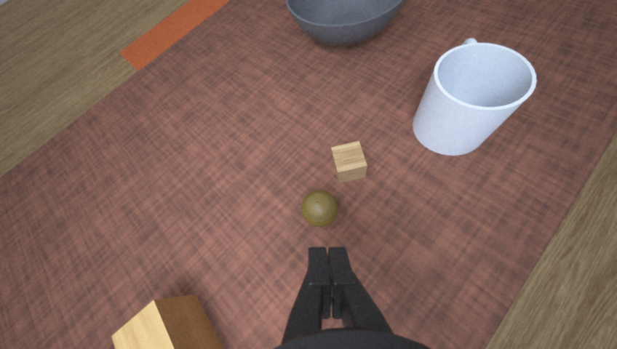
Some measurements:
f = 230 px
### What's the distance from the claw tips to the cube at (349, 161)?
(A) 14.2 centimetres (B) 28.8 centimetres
(A)

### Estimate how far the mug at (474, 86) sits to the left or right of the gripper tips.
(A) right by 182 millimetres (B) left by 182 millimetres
(A)

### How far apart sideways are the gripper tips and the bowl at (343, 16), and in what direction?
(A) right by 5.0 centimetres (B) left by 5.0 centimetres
(A)

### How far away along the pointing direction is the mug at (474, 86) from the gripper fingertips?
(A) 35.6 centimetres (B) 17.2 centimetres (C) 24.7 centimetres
(B)

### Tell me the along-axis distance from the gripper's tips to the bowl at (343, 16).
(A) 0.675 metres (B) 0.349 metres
(B)

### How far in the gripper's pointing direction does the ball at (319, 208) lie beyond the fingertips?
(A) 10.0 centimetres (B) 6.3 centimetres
(A)

